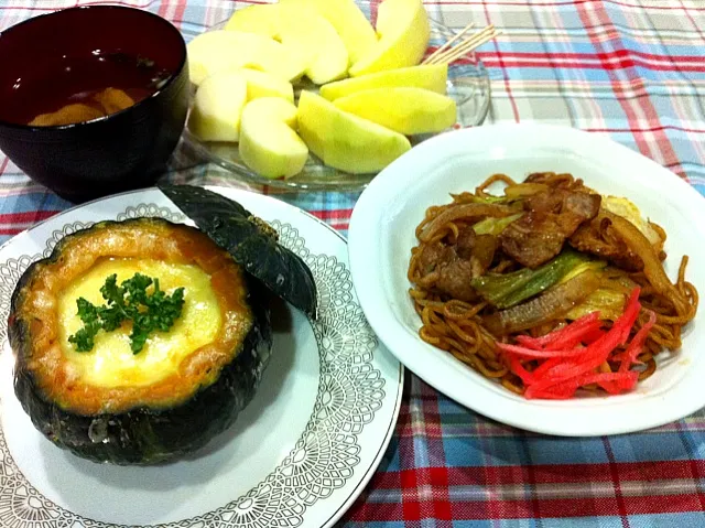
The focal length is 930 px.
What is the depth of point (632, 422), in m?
0.44
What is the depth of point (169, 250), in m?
0.49
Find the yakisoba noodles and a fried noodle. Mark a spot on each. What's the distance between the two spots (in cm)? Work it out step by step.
Yakisoba noodles: pixel (546, 286), depth ≈ 50.5 cm
Fried noodle: pixel (467, 315), depth ≈ 50.4 cm
Gap across the image ≈ 4.6 cm
Depth gap = 50.5 - 50.4 = 0.1 cm
Straight-line distance = √(gap across the image² + depth gap²) = √(4.6² + 0.1²) = 4.6 cm
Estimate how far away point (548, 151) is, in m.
0.58
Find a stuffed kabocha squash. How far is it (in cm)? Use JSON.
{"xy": [147, 334], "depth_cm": 45.6}
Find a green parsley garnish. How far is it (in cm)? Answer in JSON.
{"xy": [128, 310], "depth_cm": 45.7}
